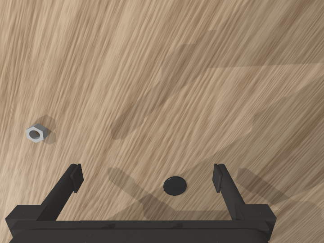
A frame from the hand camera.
Looking at this photo, what's the depth of the nut at <34, 135>? A rough figure will do. Say it as you would aloud.
Six inches
Looking at this photo, what's the depth of the point at <8, 209>? A rough figure will do. Say it as you would aloud.
Seven inches
Looking at this photo, what's the depth of the coin at <175, 185>? A rough figure will do. Say it as you would aloud.
Seven inches
Looking at this photo, what's the depth of the point at <110, 3>? A rough figure will do. Say it as you would aloud.
Five inches
Looking at this photo, what's the depth of the point at <179, 81>? A rough figure will do. Say it as you would aloud.
Six inches
Looking at this photo, what's the depth of the point at <309, 150>? A rough figure will do. Say it as you would aloud.
Seven inches
Which is nearer to the camera, would you say: the point at <202, 6> or the point at <259, 241>?
The point at <259, 241>
Please tell me the depth of the point at <254, 43> as seen from the camera. A rough figure will do. Say it as you would aloud.
Five inches
